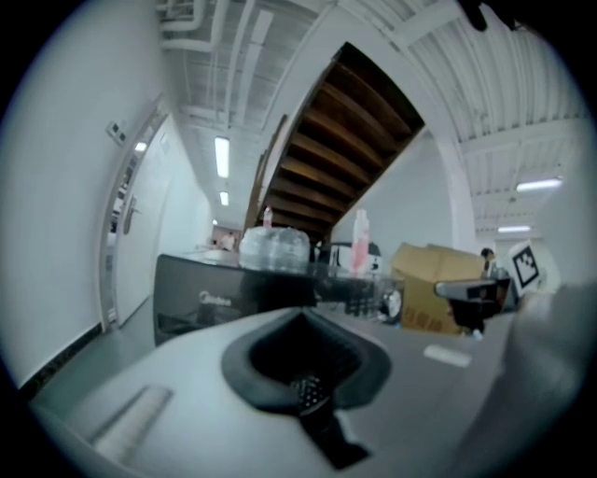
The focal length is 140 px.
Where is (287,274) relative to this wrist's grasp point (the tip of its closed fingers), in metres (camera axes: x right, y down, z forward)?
(-0.028, 0.002, 0.107)

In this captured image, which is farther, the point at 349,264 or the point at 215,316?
the point at 349,264

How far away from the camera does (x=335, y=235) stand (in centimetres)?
238.6

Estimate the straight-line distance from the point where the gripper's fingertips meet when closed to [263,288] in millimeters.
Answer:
112

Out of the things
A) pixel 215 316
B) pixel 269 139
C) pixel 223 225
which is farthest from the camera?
pixel 223 225

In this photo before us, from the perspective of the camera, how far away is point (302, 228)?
223.8cm

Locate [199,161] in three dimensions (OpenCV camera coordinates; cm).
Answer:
(-195.4, -150.4, 217.1)

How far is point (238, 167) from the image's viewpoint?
8.316 ft

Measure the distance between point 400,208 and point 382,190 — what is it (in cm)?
36.3

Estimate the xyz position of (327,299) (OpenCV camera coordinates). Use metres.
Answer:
(0.048, 0.105, 0.233)

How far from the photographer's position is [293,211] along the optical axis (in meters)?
1.91

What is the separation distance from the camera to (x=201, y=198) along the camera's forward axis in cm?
290.5

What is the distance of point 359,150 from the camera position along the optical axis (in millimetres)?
1348

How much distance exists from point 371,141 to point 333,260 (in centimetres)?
144.7

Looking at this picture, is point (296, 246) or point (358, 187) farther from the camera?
point (358, 187)

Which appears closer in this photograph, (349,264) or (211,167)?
(349,264)

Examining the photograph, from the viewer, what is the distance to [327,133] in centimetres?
119.6

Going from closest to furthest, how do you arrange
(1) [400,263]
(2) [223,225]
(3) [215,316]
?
(3) [215,316] → (1) [400,263] → (2) [223,225]

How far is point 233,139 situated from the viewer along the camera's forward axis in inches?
70.40

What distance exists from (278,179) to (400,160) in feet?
5.16

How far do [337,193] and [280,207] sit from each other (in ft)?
2.70

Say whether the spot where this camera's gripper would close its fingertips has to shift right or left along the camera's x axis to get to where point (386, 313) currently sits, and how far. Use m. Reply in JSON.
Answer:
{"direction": "right", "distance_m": 0.202}

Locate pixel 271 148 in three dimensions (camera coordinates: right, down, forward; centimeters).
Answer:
(-36.6, -117.1, 161.0)

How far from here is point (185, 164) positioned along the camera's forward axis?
5.500 feet

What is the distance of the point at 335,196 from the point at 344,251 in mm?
928

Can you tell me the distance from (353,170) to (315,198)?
1.930 ft

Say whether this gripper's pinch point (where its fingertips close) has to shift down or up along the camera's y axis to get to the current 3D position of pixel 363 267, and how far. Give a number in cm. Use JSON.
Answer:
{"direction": "down", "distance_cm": 3.4}
